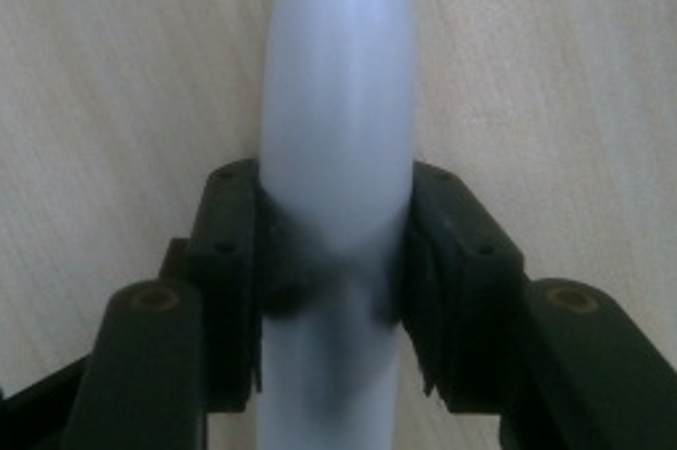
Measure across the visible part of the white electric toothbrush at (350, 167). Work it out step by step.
True size ≈ 2.1 cm
Opposite edges: (260, 164), (410, 169)
Size in pixels = √((410 − 260)² + (169 − 164)²) = 150 px
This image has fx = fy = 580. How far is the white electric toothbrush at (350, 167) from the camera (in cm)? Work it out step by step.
Distance from the camera = focal length × true size ÷ size in pixels = 580 × 2.1 ÷ 150 = 8.1 cm
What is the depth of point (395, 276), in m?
0.08
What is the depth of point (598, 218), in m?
0.11
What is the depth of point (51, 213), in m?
0.11
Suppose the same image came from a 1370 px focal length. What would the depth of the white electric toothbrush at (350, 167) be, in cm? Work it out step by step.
Distance from the camera = focal length × true size ÷ size in pixels = 1370 × 2.1 ÷ 150 = 19.2 cm
